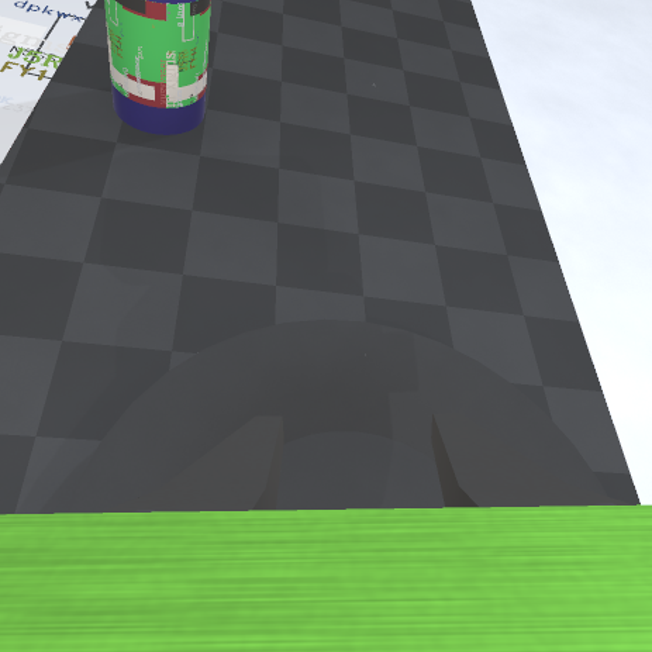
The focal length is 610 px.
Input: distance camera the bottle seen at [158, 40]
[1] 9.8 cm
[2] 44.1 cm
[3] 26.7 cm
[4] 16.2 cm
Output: [3]
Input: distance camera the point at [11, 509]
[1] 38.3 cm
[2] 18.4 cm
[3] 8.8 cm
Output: [2]
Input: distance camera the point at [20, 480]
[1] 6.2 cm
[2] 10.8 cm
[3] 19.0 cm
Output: [3]
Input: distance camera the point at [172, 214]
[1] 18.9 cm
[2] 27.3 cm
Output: [2]
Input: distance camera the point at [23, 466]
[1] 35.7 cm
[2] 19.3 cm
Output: [2]
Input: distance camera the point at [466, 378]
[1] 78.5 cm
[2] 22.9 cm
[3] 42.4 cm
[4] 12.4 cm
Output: [2]
